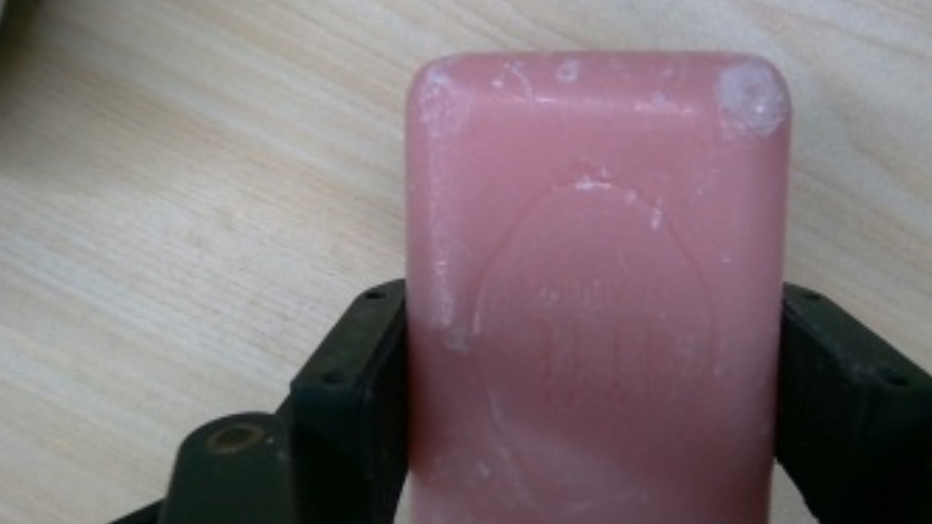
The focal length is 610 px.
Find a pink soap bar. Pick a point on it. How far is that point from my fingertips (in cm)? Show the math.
Where the fingertips would meet: pixel (579, 319), depth ~ 11.2 cm
Pink soap bar: pixel (601, 159), depth ~ 7.8 cm
Ahead = object depth - fingertip depth = 7.8 - 11.2 = -3.4 cm
Right of the fingertips ~ 0.0 cm
Down from the fingertips ~ -2.2 cm
Distance = sqrt(ahead**2 + right**2 + down**2) = sqrt((-3.4)**2 + 0.0**2 + (-2.2)**2) = 4.0 cm
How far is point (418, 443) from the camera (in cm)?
8.7
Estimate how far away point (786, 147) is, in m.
0.079
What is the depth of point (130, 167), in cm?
14.2
